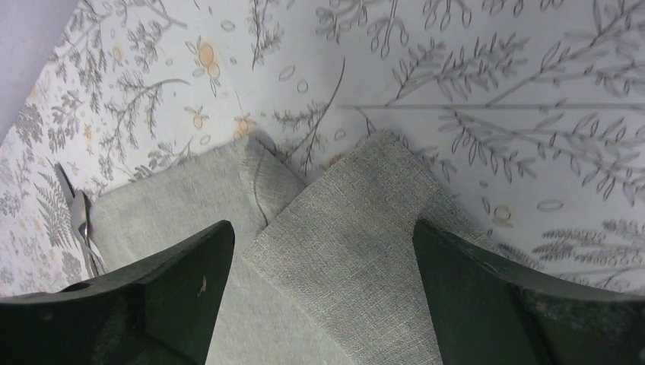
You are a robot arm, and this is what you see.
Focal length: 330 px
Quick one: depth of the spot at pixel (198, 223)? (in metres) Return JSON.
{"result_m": 0.24}

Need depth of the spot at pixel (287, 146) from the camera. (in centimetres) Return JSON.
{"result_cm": 18}

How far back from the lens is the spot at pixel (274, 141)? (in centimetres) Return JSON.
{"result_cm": 18}

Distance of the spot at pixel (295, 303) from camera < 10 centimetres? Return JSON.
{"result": false}

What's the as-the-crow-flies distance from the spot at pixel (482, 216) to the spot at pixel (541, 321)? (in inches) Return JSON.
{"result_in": 3}

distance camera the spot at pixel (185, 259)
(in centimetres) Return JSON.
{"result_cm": 10}

